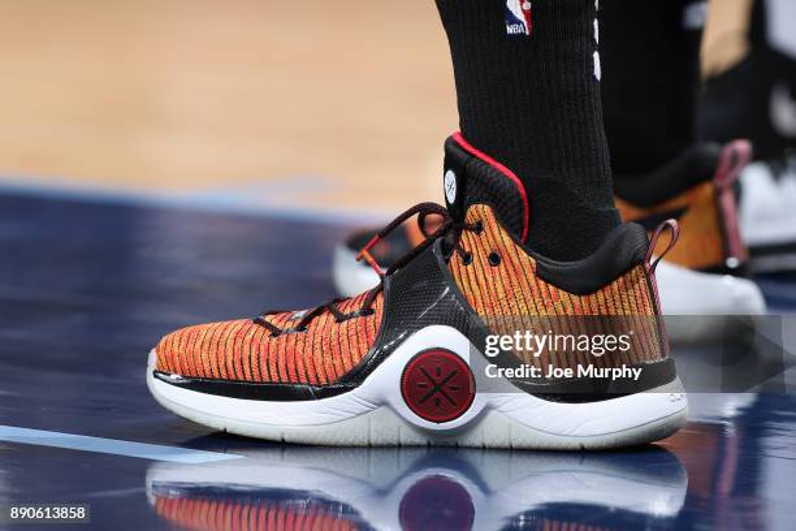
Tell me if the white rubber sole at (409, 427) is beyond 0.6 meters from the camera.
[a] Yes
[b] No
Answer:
[a]
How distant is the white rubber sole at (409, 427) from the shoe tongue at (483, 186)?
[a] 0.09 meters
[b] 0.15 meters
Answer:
[b]
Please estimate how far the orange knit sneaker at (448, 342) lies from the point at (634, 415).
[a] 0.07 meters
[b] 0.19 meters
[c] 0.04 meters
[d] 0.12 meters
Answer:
[d]
